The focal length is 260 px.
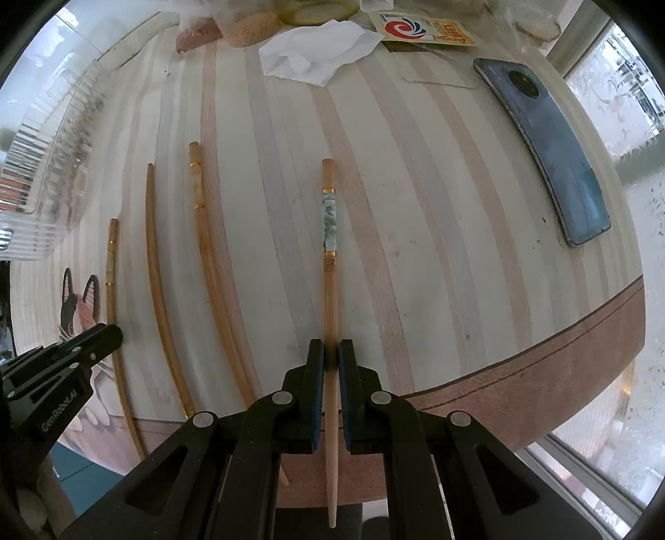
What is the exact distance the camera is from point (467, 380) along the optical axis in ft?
0.40

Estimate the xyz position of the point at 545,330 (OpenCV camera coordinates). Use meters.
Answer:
(0.132, 0.029, 0.116)

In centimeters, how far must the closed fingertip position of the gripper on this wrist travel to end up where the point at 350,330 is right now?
1.6

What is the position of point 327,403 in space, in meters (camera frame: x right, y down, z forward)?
(-0.002, 0.060, 0.120)

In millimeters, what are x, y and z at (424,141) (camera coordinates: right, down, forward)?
(54, -83, 127)

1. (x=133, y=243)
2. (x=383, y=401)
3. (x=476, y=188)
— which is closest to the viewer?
(x=383, y=401)

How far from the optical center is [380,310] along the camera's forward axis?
0.13 meters

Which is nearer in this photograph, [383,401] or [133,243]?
[383,401]

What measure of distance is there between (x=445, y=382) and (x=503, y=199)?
0.11 m

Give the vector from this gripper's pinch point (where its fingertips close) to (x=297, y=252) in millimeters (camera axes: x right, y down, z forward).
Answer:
(-19, -53, 3)

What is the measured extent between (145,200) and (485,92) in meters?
0.26

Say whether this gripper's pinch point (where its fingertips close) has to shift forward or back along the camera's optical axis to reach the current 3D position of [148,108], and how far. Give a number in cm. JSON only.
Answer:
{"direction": "forward", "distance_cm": 2.1}

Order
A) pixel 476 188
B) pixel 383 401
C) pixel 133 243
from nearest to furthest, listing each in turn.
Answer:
pixel 383 401 < pixel 476 188 < pixel 133 243

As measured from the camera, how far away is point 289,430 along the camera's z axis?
2.60 inches

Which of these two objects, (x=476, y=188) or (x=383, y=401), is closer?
(x=383, y=401)

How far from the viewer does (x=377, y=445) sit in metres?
0.06

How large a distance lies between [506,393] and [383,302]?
98 mm

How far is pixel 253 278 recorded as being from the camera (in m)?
0.13

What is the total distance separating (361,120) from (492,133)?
0.287ft

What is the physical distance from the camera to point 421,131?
0.418 feet

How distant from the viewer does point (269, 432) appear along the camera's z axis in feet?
0.20

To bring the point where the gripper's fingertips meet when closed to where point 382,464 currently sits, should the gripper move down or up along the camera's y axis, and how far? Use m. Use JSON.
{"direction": "down", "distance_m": 0.071}

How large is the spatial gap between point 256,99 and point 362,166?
9.4 cm

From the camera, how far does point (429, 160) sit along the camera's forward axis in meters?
0.13

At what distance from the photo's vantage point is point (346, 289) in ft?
0.42

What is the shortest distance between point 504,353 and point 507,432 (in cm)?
5.8
